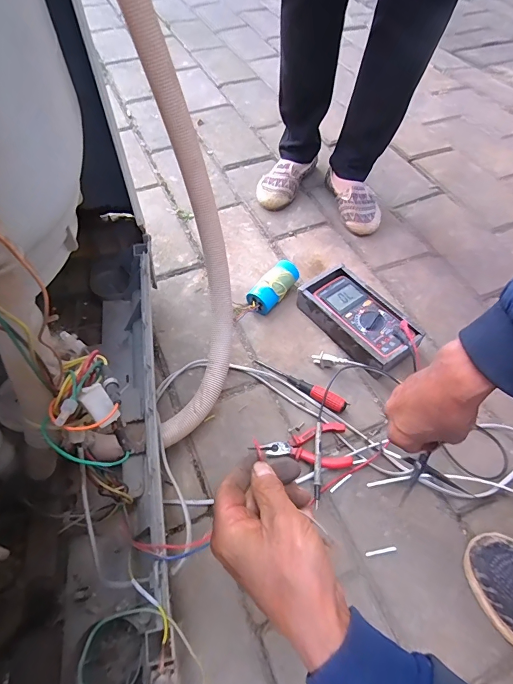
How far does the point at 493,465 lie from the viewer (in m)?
0.564

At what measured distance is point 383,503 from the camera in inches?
21.05

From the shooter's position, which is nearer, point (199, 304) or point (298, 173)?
point (199, 304)

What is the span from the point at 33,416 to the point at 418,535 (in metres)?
0.483

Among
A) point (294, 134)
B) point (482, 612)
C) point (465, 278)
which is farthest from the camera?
point (294, 134)

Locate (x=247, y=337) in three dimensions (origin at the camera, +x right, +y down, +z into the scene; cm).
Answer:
(-1.5, -0.7, 69.6)

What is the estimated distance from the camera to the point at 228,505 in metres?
0.297

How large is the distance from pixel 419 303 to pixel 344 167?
0.357 metres

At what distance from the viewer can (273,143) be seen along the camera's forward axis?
3.495 feet

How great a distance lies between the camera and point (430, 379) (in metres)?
0.368

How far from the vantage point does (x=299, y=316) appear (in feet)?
2.359

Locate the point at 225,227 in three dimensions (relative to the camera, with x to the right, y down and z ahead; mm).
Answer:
(-69, -253, 867)

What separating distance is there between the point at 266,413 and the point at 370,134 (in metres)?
0.618

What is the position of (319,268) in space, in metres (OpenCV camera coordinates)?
(0.127, -0.148, 0.786)

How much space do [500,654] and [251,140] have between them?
1.162 metres

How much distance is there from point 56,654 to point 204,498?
220 millimetres

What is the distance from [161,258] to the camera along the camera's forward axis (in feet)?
2.663

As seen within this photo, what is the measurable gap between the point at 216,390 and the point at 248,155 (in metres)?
0.757

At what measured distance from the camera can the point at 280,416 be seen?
0.609m

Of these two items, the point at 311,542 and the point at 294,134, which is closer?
the point at 311,542

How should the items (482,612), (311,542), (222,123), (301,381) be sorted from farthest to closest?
(222,123) → (301,381) → (482,612) → (311,542)

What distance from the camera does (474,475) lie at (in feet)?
1.805

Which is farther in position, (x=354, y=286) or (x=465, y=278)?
(x=465, y=278)
